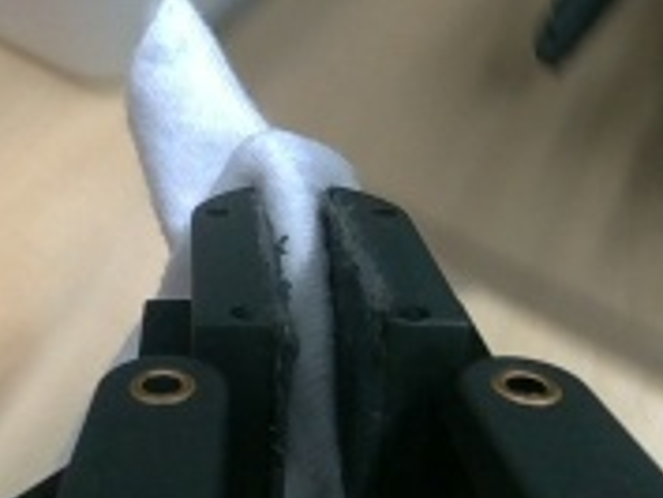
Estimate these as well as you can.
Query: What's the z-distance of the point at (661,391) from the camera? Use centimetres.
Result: 26.3
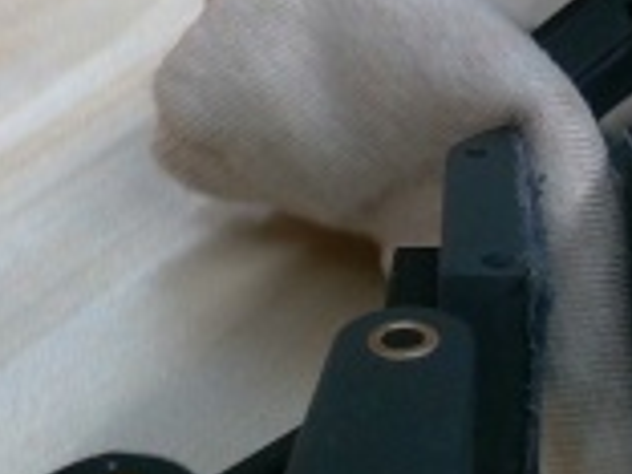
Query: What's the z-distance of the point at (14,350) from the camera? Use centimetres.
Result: 13.6
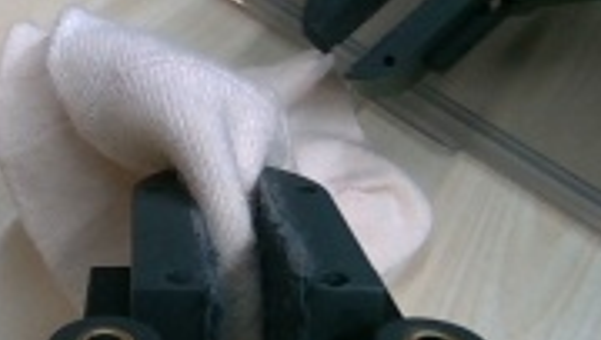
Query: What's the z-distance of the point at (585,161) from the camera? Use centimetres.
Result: 26.6
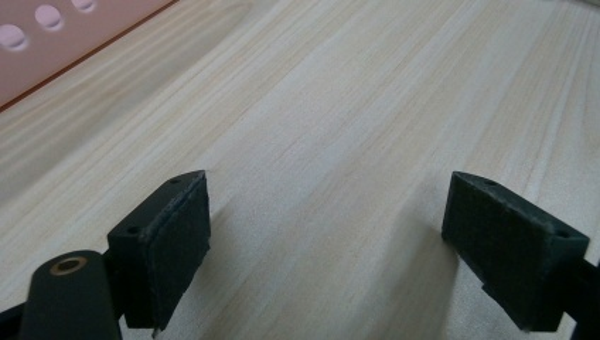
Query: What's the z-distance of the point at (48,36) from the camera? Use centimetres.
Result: 12.3
